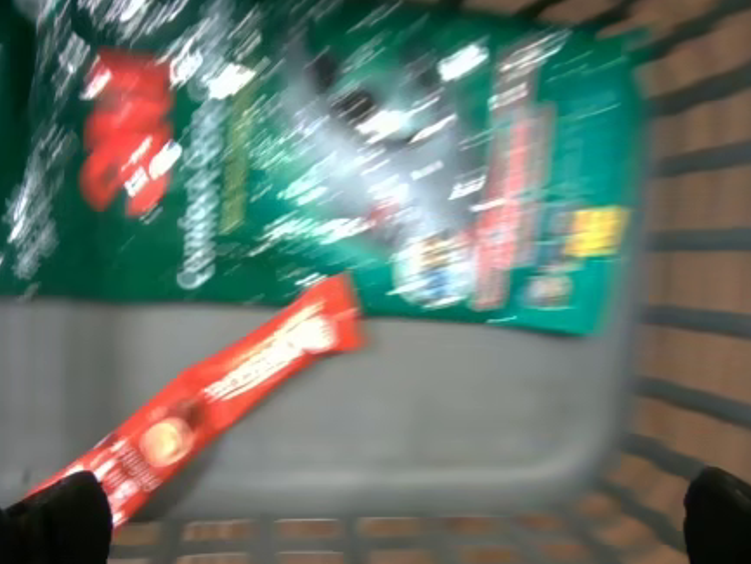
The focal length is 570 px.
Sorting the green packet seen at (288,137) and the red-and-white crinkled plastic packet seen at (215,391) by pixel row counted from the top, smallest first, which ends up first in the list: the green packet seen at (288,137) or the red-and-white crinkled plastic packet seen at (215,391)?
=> the green packet
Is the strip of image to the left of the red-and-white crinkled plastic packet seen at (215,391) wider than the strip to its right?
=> no
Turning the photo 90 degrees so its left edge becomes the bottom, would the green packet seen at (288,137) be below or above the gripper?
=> below
